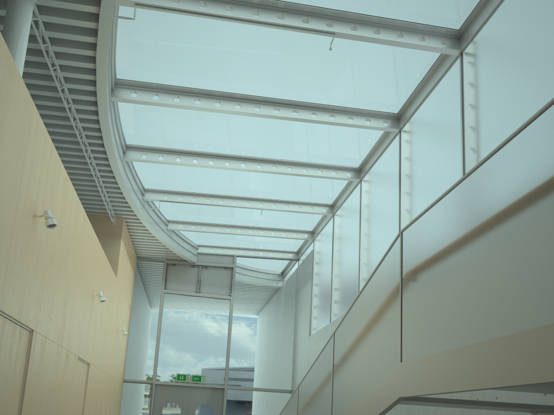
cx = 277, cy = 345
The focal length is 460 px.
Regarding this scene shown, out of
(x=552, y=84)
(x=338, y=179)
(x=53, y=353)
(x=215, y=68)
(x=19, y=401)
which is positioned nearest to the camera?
(x=552, y=84)

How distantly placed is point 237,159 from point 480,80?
4.56 metres

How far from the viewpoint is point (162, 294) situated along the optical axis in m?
13.1

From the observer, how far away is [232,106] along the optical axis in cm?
695

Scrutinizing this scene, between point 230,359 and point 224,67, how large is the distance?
812 centimetres

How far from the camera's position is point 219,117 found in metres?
7.44

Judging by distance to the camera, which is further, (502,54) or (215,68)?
(215,68)

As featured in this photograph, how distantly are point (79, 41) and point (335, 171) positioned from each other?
5.07 metres

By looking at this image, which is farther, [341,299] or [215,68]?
[341,299]

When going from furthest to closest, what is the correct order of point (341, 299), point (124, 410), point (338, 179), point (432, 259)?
point (124, 410), point (341, 299), point (338, 179), point (432, 259)

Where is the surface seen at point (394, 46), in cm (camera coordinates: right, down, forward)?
(154, -390, 600)

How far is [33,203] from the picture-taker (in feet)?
15.3

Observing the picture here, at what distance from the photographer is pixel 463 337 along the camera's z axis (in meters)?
2.56

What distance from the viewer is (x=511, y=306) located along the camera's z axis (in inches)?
86.5

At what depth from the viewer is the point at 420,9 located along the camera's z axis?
5433 millimetres

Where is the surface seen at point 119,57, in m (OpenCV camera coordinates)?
(-2.09, -3.83, 6.12)

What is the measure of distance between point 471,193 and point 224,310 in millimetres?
11122

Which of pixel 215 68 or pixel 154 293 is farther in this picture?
pixel 154 293

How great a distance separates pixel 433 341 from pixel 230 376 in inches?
416

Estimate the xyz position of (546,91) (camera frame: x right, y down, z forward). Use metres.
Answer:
(2.52, -2.38, 4.30)

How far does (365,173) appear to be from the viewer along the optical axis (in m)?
8.86

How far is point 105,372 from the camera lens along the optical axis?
376 inches

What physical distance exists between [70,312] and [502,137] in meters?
5.77
